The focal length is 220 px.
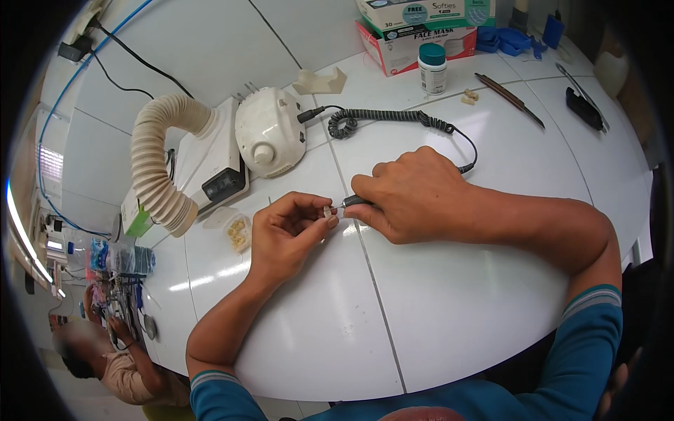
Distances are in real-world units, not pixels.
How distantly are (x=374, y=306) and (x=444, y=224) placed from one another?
0.140m

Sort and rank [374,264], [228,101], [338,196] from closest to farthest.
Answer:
[374,264] < [338,196] < [228,101]

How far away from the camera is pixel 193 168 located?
1.115 feet

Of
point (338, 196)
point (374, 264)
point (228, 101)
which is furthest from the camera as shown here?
point (228, 101)

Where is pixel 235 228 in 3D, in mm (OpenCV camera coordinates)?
(-178, 18, 348)

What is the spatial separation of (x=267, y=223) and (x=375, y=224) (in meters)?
0.125

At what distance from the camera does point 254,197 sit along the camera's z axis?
362 millimetres

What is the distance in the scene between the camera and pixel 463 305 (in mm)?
218

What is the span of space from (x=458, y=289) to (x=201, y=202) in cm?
42.4

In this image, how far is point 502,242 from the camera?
17.1 cm

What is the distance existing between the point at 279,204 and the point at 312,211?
0.050 metres

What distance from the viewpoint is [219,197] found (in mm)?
335

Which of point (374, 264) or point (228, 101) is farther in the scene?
point (228, 101)

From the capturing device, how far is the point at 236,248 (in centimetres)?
33.8

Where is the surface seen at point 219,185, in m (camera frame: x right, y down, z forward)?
(-0.195, -0.054, 0.316)

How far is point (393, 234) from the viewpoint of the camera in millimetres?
228

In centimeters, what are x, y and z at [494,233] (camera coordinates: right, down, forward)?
(15.5, 1.5, 17.1)

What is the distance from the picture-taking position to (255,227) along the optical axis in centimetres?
24.6

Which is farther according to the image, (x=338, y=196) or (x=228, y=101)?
(x=228, y=101)

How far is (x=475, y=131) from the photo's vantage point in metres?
0.712

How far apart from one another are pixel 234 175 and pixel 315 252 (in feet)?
0.592

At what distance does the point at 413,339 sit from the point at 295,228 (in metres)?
0.219
